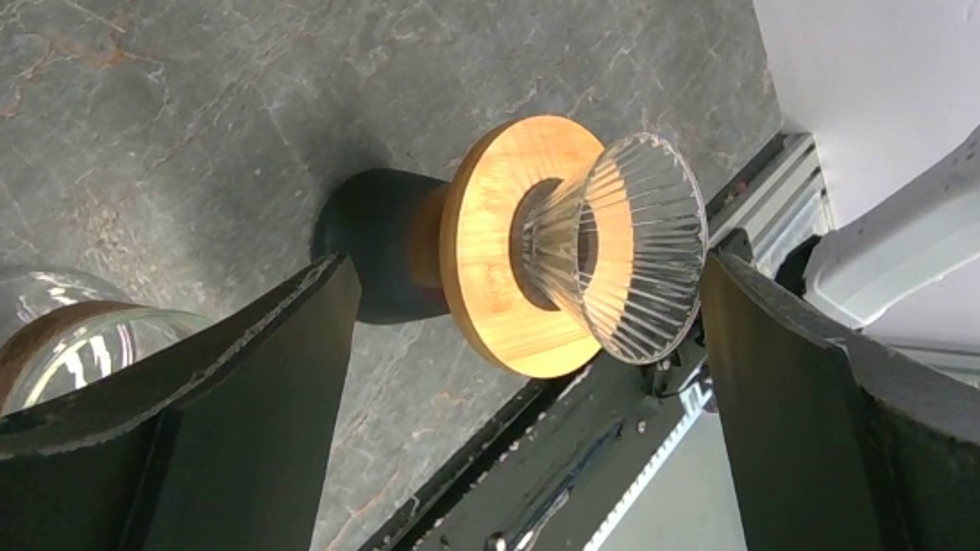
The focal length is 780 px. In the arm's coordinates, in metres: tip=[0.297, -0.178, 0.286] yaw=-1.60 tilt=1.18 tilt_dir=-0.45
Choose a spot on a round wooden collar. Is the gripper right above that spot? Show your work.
Round wooden collar: at (537, 149)
Where the gripper would land: (89, 269)
Error right in the picture ≈ 0.142 m
Error up in the picture ≈ 0.054 m
Picture right, in the arm's axes = (cos(yaw), sin(yaw)) = (cos(-1.60), sin(-1.60)) = (-0.029, -1.000)
Picture up, in the arm's axes = (-sin(yaw), cos(yaw)) = (1.000, -0.029)
Move = error right × picture right + error up × picture up = 0.142 × (-0.029, -1.000) + 0.054 × (1.000, -0.029) = (0.050, -0.144) m
Goal = tip + move = (0.297, -0.178) + (0.050, -0.144) = (0.347, -0.322) m
Distance to move = √(0.050² + (-0.144)²) = 0.152 m
Lined up (within 0.02 m)? 0.152 ≥ 0.02, so no
